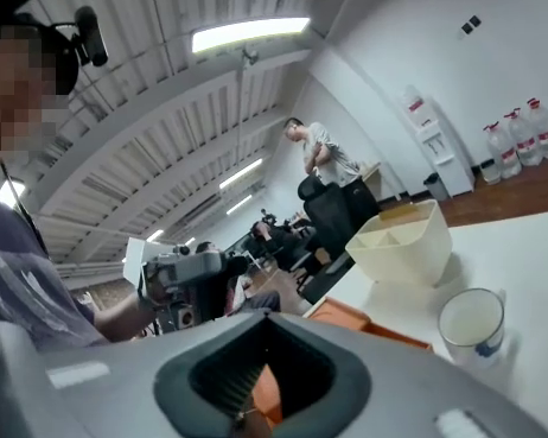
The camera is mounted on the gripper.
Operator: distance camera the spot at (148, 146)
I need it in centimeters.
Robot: 222 centimetres
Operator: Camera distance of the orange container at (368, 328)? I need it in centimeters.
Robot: 25 centimetres
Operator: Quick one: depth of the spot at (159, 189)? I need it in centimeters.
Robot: 288 centimetres
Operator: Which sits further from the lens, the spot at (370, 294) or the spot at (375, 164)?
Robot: The spot at (375, 164)
